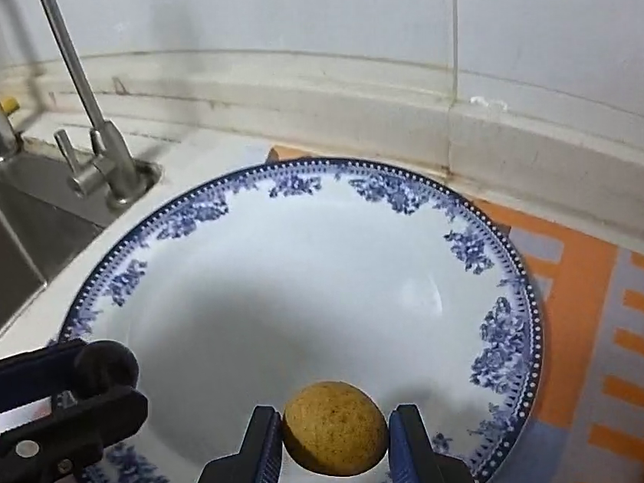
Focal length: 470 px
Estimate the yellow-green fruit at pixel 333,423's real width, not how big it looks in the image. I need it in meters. Approx. 0.025 meters
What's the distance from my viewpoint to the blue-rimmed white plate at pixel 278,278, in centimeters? Approx. 22.2 centimeters
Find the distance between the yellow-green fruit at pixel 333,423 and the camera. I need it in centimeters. Approx. 11.0 centimeters
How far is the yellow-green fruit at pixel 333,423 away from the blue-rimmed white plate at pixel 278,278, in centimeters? Approx. 12.2 centimeters
